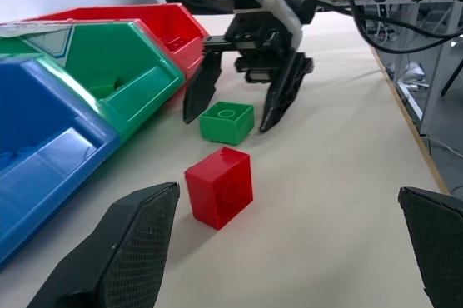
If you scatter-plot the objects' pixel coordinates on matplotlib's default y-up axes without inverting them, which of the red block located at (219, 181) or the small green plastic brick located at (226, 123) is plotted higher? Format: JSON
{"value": "the red block"}
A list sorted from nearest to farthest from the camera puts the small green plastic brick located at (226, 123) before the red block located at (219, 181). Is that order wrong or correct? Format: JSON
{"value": "wrong"}
